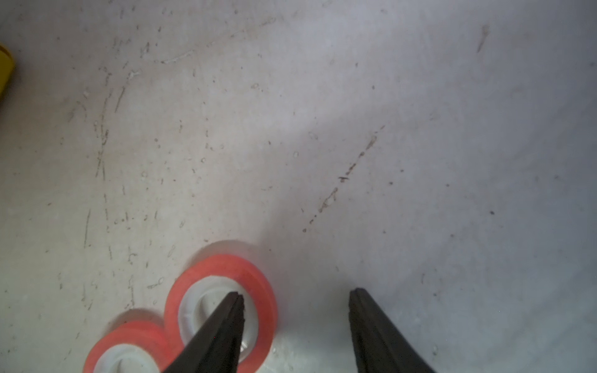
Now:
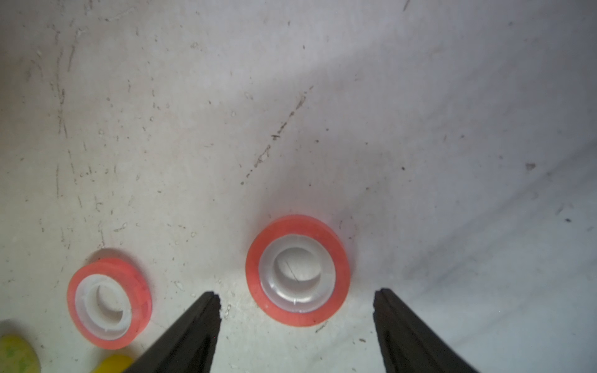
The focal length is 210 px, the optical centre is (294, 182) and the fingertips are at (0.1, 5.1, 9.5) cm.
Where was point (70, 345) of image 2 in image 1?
out of view
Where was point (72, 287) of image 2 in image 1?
[90, 364]
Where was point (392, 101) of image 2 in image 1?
[473, 140]
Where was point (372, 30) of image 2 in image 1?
[445, 71]
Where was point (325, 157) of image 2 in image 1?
[400, 201]
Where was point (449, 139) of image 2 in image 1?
[541, 180]
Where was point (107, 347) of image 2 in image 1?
out of view
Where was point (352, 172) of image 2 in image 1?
[433, 217]
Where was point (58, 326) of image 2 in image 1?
out of view
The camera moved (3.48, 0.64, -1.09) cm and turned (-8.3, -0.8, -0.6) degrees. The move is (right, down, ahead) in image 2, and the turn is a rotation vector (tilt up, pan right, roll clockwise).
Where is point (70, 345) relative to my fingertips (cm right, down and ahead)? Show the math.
In image 1: out of view, so can't triangulate
Depth ≈ 14.6 cm
Right of the camera ≈ -15.7 cm
Down from the camera ≈ 10.6 cm
From the fingertips = (right, down, depth) − fingertips = (-15.7, 10.6, 14.6) − (0.1, 5.1, 9.5) = (-15.8, 5.5, 5.1) cm
If I closed now, would that point be between the fingertips? no
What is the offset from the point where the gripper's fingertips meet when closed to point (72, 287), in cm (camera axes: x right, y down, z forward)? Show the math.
In image 1: (90, 364)
Lens distortion: small
Corrected for the turn = (90, 364) rotated by (8.3, 0.8, 0.6) degrees = (114, 313)
Parallax in x = 114 − 72 = 42 px
Pixels from centre = 114 − 294 = -180 px
Depth = (focal length × move right − pixels from centre × move ahead) / parallax = (210 × 3.48 − (-180) × (-1.09)) / 42 = (730.8 − 196.2) / 42 = 534.6 / 42 = 12.7 cm
Right of the camera ≈ -13.5 cm
Down from the camera ≈ 6.0 cm
From the fingertips = (right, down, depth) − fingertips = (-13.5, 6.0, 12.7) − (0.1, 5.1, 9.5) = (-13.6, 0.9, 3.2) cm
If I closed now, would that point be between the fingertips? no
